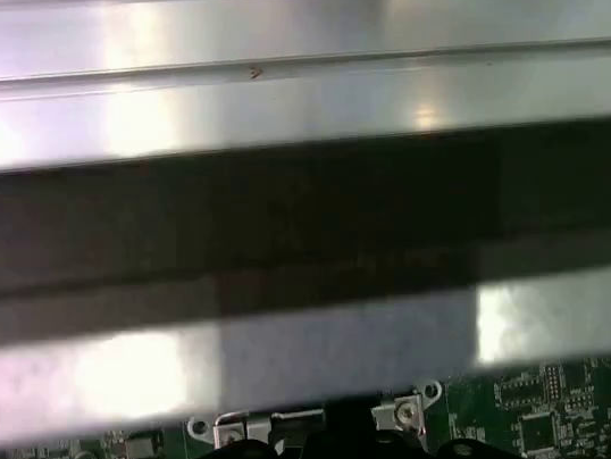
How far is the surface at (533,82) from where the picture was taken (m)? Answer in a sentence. From where the picture was taken, the surface at (533,82) is about 0.211m away.
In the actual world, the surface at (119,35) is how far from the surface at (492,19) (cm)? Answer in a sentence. The distance of the surface at (119,35) from the surface at (492,19) is about 16.9cm.
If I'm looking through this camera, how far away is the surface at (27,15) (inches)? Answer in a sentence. From where the picture was taken, the surface at (27,15) is about 7.6in away.
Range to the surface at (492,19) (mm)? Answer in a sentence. The surface at (492,19) lies at roughly 210mm from the camera.
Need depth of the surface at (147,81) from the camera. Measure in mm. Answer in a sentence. The surface at (147,81) sits 197mm from the camera.
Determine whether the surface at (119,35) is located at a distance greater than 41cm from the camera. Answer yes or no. no
